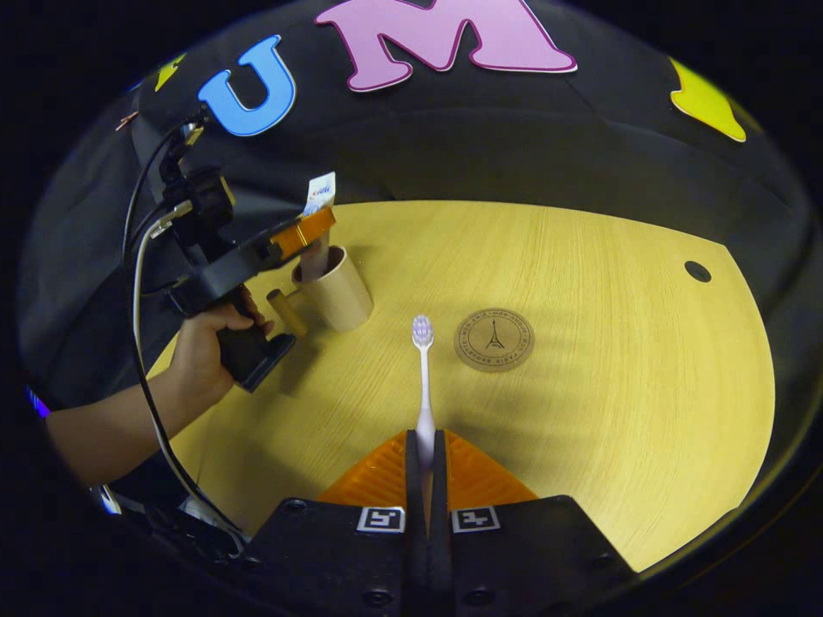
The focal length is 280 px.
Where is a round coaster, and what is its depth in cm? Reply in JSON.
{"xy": [495, 339], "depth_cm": 30.8}
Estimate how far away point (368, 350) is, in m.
0.343
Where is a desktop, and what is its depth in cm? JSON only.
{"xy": [593, 343], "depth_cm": 26.6}
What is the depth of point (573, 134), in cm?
28.6
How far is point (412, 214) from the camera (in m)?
0.541
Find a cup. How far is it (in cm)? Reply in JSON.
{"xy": [334, 290], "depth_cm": 32.6}
